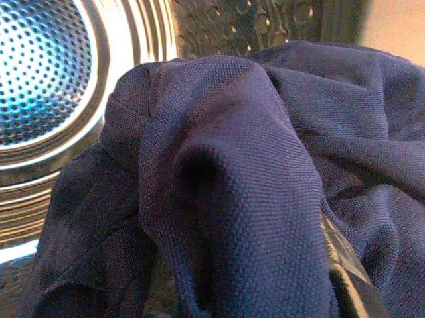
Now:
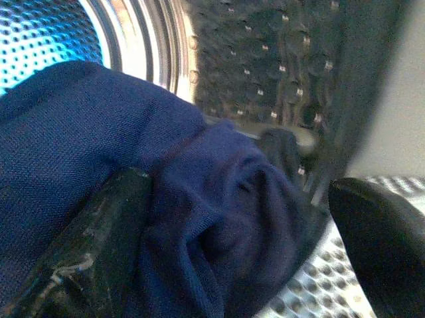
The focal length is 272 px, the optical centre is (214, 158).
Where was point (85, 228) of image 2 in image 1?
on the gripper
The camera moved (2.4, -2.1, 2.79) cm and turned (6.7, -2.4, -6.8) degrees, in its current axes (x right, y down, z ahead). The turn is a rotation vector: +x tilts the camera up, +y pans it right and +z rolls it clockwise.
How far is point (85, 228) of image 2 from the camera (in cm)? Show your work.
Same point in image 1: it moves with the camera, so can't triangulate
Depth by eye ≈ 6.2 cm
